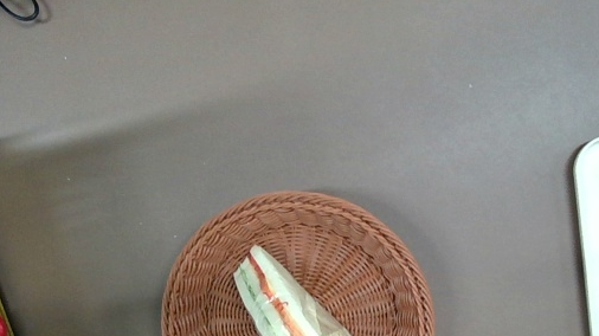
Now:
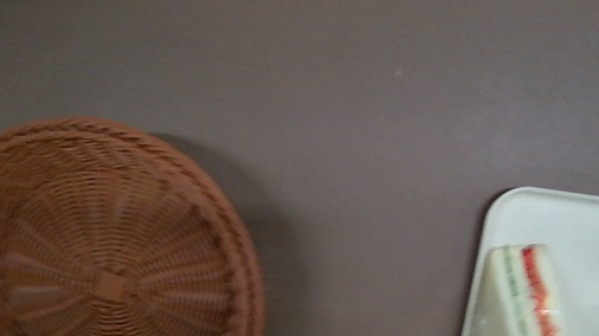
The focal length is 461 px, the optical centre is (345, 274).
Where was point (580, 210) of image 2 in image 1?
out of view
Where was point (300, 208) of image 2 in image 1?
[424, 213]
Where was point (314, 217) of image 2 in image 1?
[437, 216]
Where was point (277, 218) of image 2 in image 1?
[408, 226]
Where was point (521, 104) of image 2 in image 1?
[572, 76]
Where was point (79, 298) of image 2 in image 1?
out of view
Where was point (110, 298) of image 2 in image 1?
hidden
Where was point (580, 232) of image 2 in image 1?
out of view
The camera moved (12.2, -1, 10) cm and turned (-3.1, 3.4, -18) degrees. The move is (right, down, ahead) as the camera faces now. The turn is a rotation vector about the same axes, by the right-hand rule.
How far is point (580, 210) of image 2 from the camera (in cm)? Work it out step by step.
Same point in image 1: out of view, so can't triangulate
Depth by eye ≈ 41.6 cm
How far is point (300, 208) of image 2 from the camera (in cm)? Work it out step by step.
Same point in image 1: (424, 213)
Lens distortion: small
Corrected for the turn = (424, 213) rotated by (3.1, -3.4, 18) degrees = (416, 212)
Parallax in x = 416 - 300 = 116 px
Pixels from centre = 416 - 345 = 71 px
Depth = (focal length * move right - pixels from centre * move ahead) / parallax = (461 * 12.2 - 71 * 10) / 116 = (5624.2 - 710) / 116 = 4914.2 / 116 = 42.4 cm
